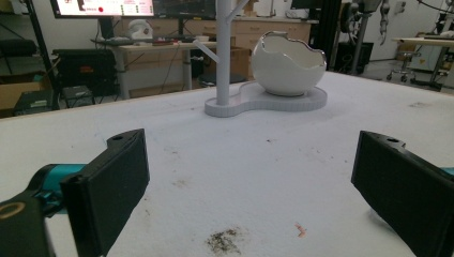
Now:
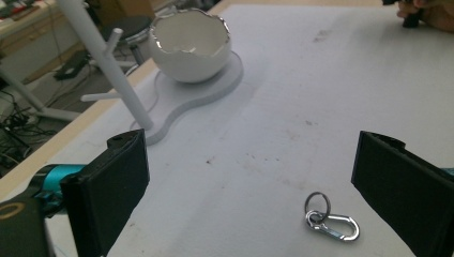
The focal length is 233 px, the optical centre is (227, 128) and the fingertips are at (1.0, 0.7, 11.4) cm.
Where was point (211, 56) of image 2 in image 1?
[304, 69]
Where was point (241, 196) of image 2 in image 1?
[295, 171]
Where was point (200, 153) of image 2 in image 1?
[263, 134]
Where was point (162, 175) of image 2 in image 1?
[220, 134]
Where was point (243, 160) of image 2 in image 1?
[306, 150]
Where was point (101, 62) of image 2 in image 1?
[219, 26]
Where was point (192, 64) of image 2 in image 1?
[284, 71]
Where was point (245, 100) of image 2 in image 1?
[322, 118]
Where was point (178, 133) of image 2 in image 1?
[247, 118]
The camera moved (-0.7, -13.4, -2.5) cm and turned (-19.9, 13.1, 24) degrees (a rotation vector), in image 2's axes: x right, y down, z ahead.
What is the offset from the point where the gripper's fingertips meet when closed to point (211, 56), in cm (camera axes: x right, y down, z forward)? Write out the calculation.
Same point in image 1: (304, 69)
Lens distortion: small
Without the rotation = (304, 69) rotated by (19.9, -13.1, -24) degrees = (205, -44)
Parallax in y = -44 - 56 = -100 px
Pixels from centre = -44 - 128 = -172 px
Depth = (focal length × move down - pixels from centre × move ahead) / parallax = (233 × (-13.4) - (-172) × (-2.5)) / (-100) = (-3122.2 - 430) / (-100) = -3552.2 / (-100) = 35.5 cm
Right of the camera = (x - centre x) × depth / focal length = (211 - 227) × 35.5 / 233 = -2.4 cm
Down from the camera = (y - centre y) × depth / focal length = (56 - 128) × 35.5 / 233 = -11.0 cm
From the fingertips = (right, down, depth) - fingertips = (-2.4, -11.0, 35.5) - (1.0, 0.7, 11.4) = (-3.4, -11.7, 24.1) cm
Between the fingers? no
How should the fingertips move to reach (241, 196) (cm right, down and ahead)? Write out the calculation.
Same point in image 1: (295, 171)
Lens distortion: small
Without the rotation = (295, 171) rotated by (19.9, -13.1, -24) degrees = (236, 71)
Parallax in y = 71 - 196 = -125 px
Pixels from centre = 71 - 128 = -57 px
Depth = (focal length × move down - pixels from centre × move ahead) / parallax = (233 × (-13.4) - (-57) × (-2.5)) / (-125) = (-3122.2 - 142.5) / (-125) = -3264.7 / (-125) = 26.1 cm
Right of the camera = (x - centre x) × depth / focal length = (241 - 227) × 26.1 / 233 = 1.6 cm
Down from the camera = (y - centre y) × depth / focal length = (196 - 128) × 26.1 / 233 = 7.6 cm
From the fingertips = (right, down, depth) - fingertips = (1.6, 7.6, 26.1) - (1.0, 0.7, 11.4) = (0.6, 6.9, 14.7) cm
Between the fingers? no
